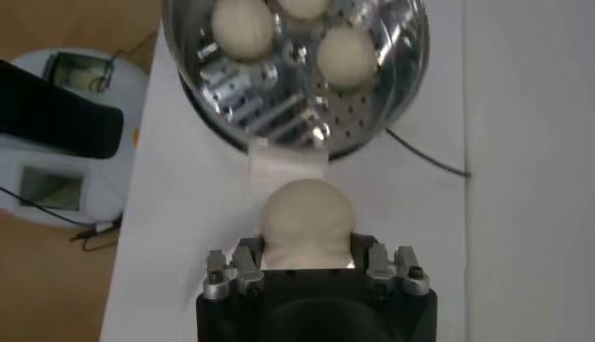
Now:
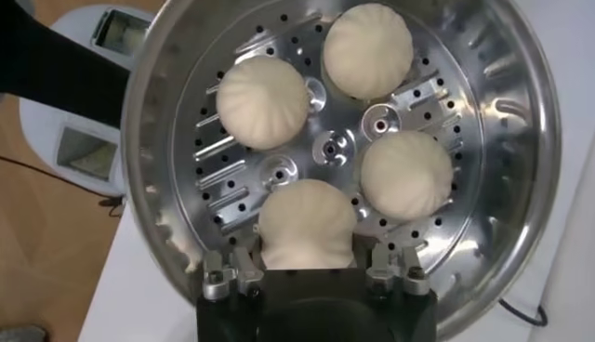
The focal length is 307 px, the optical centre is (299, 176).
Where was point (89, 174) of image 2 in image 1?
[57, 208]
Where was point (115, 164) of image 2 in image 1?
[85, 192]
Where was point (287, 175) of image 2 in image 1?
[269, 75]
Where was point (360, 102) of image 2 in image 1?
[306, 23]
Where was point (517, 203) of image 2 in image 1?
[413, 46]
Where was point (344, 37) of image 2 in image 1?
out of view
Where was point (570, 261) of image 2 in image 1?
[476, 136]
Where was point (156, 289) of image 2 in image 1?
[173, 228]
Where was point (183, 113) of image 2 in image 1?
[188, 44]
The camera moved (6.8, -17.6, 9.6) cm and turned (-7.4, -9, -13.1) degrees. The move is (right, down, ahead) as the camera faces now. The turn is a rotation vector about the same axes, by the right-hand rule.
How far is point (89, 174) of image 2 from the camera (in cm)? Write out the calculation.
Same point in image 1: (57, 208)
Lens distortion: small
Without the rotation = (57, 208) rotated by (7.4, 9, 13.1) degrees = (129, 122)
Disparity in y = 122 − 174 = -52 px
Pixels from centre = 122 − 176 = -54 px
Depth = (focal length × move down − pixels from centre × move ahead) ÷ disparity = (307 × (-17.6) − (-54) × 9.6) ÷ (-52) = (-5403.2 − (-518.4)) ÷ (-52) = -4884.8 ÷ (-52) = 93.9 cm
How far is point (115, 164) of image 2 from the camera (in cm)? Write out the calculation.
Same point in image 1: (85, 192)
Lens distortion: small
Without the rotation = (85, 192) rotated by (7.4, 9, 13.1) degrees = (154, 113)
Disparity in y = 113 − 164 = -51 px
Pixels from centre = 113 − 176 = -63 px
Depth = (focal length × move down − pixels from centre × move ahead) ÷ disparity = (307 × (-17.6) − (-63) × 9.6) ÷ (-51) = (-5403.2 − (-604.8)) ÷ (-51) = -4798.4 ÷ (-51) = 94.1 cm
